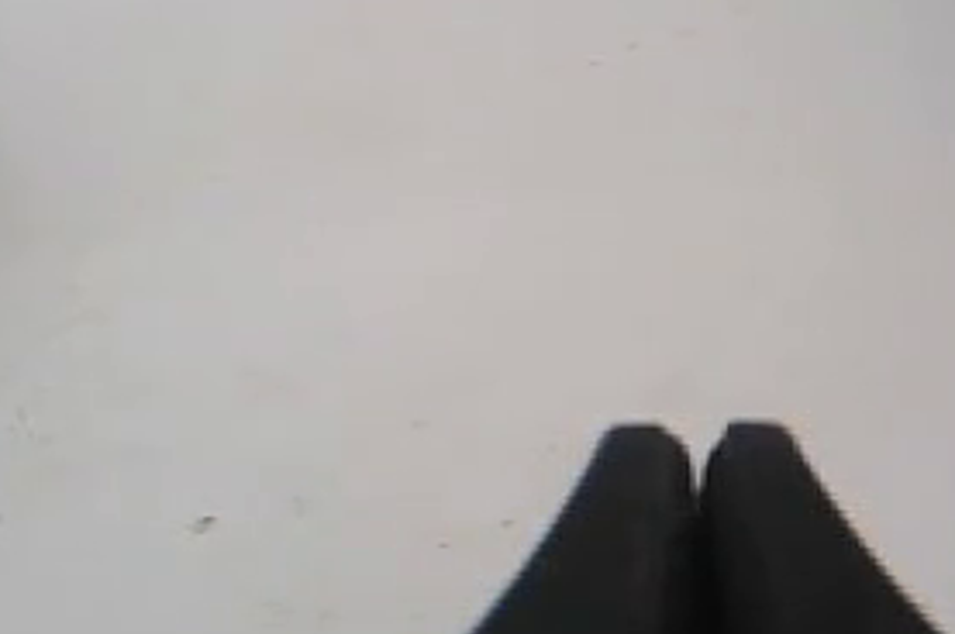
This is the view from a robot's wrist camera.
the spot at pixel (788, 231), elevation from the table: 0 millimeters
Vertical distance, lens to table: 267 millimeters
